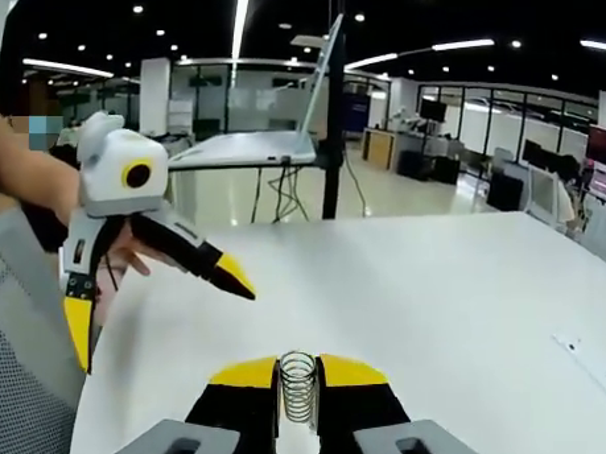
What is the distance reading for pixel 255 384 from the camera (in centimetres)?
8.3

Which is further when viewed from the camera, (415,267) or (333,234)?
(333,234)

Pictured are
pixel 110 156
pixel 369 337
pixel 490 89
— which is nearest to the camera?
pixel 110 156

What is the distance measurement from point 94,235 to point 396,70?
6690 mm

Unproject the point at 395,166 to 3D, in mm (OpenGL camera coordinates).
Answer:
(1676, 1091, -4803)

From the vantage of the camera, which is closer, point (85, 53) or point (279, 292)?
point (279, 292)

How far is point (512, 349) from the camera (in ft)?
0.843

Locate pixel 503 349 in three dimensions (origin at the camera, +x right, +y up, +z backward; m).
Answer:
(0.255, -0.149, -0.260)

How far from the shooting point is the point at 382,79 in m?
5.366

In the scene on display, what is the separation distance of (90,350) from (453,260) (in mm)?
548

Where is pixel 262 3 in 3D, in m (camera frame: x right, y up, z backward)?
(-0.600, 3.652, -3.439)

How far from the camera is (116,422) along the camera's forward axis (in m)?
0.154

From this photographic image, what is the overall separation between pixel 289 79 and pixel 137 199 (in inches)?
222.62

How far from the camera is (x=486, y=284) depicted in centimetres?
40.0

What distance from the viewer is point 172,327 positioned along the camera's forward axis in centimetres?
28.2

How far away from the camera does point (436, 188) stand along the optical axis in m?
4.284

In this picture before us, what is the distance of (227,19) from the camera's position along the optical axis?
379.3cm

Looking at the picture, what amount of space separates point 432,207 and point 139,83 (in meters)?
5.748

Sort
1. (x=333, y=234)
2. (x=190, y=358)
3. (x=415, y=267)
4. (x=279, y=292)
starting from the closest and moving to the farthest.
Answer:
(x=190, y=358) < (x=279, y=292) < (x=415, y=267) < (x=333, y=234)

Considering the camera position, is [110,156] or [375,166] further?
[375,166]

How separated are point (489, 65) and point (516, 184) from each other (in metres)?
2.868

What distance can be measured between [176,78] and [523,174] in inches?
254.17

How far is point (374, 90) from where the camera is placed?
17.865 feet
